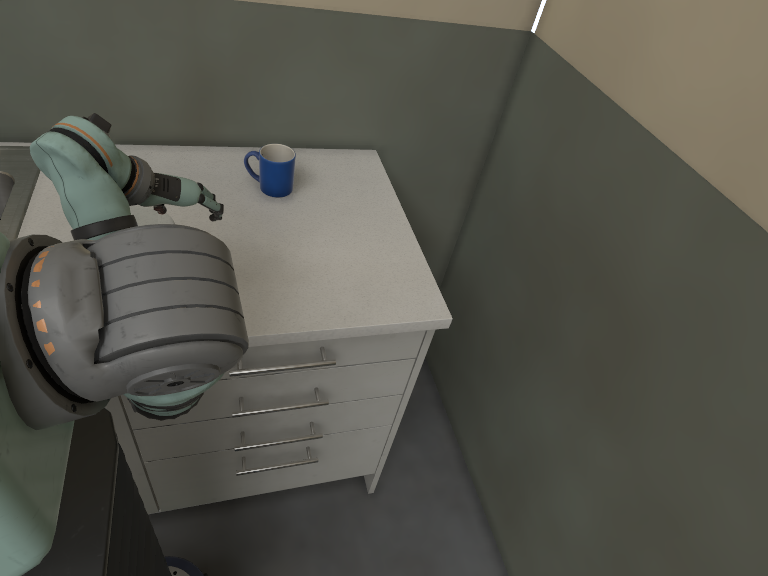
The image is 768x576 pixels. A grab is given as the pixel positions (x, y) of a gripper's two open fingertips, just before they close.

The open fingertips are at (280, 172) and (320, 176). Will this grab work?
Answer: No

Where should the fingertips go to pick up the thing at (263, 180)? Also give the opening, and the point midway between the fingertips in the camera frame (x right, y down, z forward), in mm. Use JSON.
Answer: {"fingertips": [[255, 166], [296, 171]], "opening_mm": 90, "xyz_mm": [-240, -264, 1122]}

